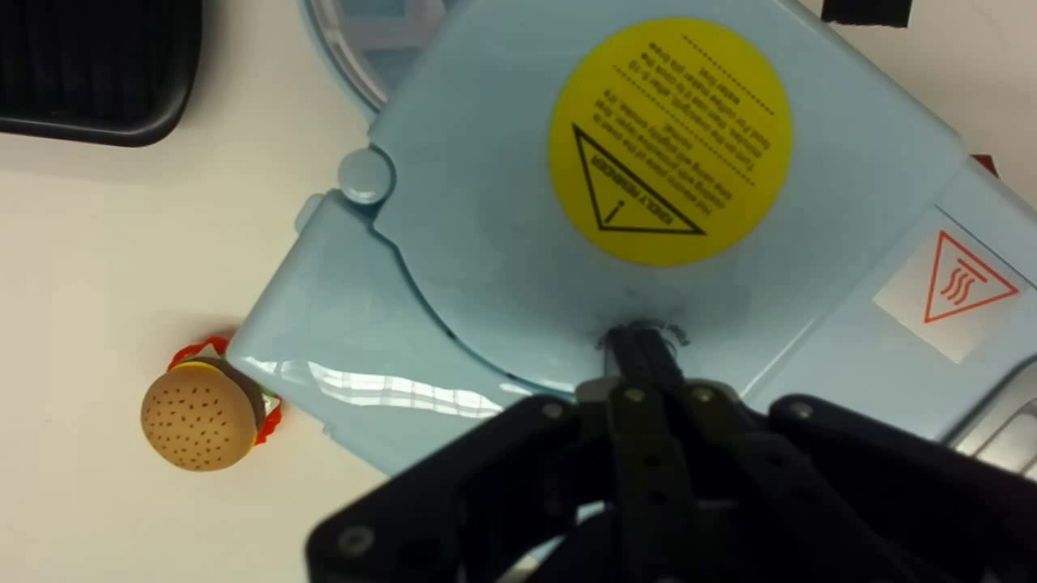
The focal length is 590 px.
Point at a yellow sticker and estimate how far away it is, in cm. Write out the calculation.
Position in the image: (671, 126)
Opposite edges: (550, 142), (791, 142)
Size in the image = 791 - 550 = 241 px
True size ~ 6.6 cm
Depth = focal length * true size / size in the image = 590 * 6.6 / 241 = 16.2 cm
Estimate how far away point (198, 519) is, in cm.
43.9
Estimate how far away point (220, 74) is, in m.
0.358
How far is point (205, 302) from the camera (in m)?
0.395
